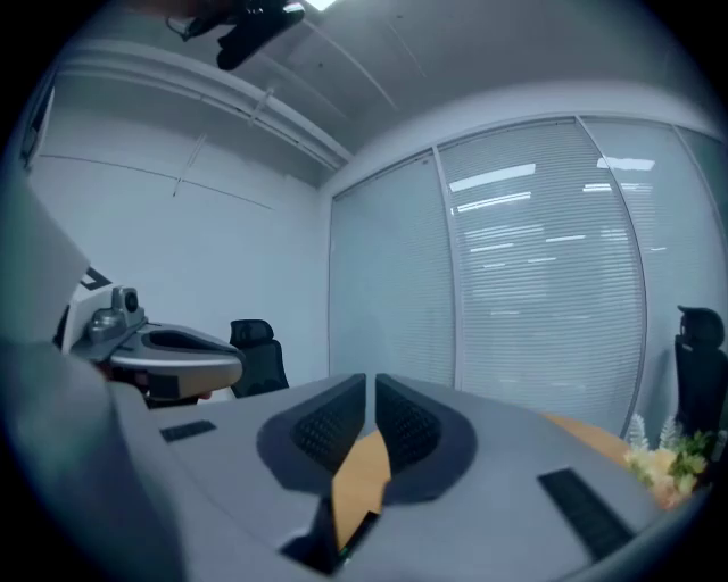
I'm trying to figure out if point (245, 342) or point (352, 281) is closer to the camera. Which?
Should be point (245, 342).

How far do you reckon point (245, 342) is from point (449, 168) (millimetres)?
1767 millimetres

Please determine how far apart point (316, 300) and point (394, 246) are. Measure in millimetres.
About 890 millimetres apart.

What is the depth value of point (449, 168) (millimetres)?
The camera is 900 millimetres from point (449, 168).

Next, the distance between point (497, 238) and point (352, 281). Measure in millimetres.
Just about 1020 millimetres.

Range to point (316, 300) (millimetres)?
1577 millimetres.

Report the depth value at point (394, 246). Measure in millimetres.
Depth: 1134 millimetres.

